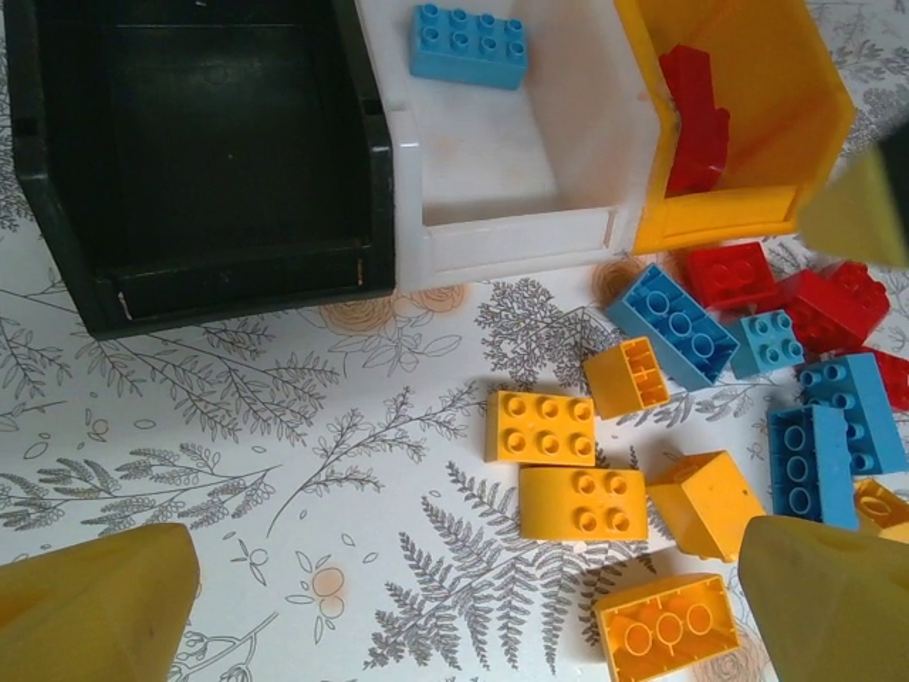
1. Which is safer from a crop that removes the bottom part of the photo, the longer blue brick near column 847, row 382 or the blue studded plastic brick near column 459, row 46?
Options: the longer blue brick | the blue studded plastic brick
the blue studded plastic brick
2. Knock the blue studded plastic brick near column 459, row 46 into the longer blue brick near column 847, row 382: which way does the longer blue brick near column 847, row 382 go on camera, right or left?
Options: left | right
right
3. If you edit the photo so the longer blue brick near column 847, row 382 and the blue studded plastic brick near column 459, row 46 trade places, would the longer blue brick near column 847, row 382 then be on the right or left of the blue studded plastic brick near column 459, row 46?
Options: right | left
left
